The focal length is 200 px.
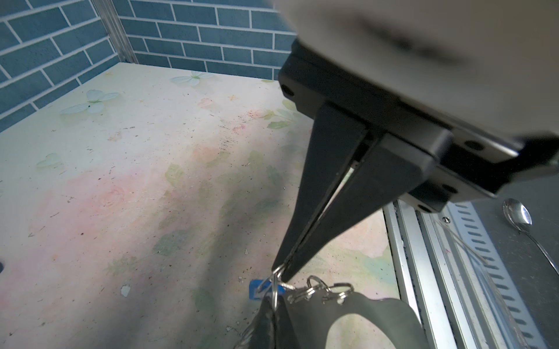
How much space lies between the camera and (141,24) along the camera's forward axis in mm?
570

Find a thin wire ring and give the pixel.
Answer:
[274, 285]

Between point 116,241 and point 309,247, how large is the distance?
276 mm

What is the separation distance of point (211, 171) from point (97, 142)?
23.7 cm

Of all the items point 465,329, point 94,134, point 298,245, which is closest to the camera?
point 298,245

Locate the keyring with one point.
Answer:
[372, 304]

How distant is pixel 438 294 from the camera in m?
0.230

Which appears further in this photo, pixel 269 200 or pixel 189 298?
pixel 269 200

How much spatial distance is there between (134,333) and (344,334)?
8.39 inches

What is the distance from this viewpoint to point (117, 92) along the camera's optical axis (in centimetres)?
48.4

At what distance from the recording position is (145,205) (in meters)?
0.290

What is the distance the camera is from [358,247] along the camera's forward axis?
26.0cm

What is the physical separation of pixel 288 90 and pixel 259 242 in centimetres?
19.8

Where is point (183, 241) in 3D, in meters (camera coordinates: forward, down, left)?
(0.257, 0.062, 0.115)

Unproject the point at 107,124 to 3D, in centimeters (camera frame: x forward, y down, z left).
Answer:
(40.5, -12.9, 33.9)

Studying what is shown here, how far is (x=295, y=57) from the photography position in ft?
0.281

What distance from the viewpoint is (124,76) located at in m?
0.537

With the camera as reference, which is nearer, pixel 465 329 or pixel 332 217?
pixel 332 217

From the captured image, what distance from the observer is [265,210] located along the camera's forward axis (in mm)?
289
